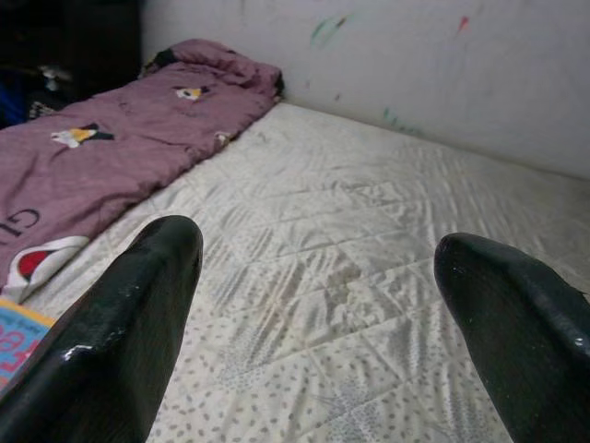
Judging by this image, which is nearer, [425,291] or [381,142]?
[425,291]

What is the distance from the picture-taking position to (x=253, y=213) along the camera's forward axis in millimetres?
746

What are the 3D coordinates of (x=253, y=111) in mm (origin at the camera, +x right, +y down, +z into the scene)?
(-134, -340, 1147)

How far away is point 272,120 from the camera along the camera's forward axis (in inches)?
46.26

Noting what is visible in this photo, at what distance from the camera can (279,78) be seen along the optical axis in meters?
1.282

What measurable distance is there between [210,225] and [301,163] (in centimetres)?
35.6

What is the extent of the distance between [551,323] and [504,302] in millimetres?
12

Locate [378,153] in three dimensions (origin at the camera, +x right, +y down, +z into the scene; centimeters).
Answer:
(24.3, -20.3, 111.1)

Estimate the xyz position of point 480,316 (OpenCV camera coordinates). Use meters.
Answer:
(0.041, 0.021, 0.082)

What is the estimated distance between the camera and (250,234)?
68.9 cm

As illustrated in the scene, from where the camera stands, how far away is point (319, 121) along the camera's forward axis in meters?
1.244

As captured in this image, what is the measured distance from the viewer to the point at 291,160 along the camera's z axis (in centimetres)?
96.8

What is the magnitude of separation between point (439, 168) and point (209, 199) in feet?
2.299

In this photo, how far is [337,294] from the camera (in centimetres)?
60.3

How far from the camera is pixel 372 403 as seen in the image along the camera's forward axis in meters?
0.458

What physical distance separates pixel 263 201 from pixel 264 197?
0.055ft

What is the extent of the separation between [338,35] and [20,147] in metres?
0.958

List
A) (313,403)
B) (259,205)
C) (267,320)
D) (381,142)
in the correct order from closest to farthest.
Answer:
1. (313,403)
2. (267,320)
3. (259,205)
4. (381,142)

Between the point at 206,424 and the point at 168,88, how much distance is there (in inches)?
40.65

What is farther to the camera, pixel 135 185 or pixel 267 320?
pixel 135 185

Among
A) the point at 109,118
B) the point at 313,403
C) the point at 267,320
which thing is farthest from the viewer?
the point at 109,118

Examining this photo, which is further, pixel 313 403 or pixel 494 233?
pixel 494 233

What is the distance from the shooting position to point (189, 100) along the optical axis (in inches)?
43.70
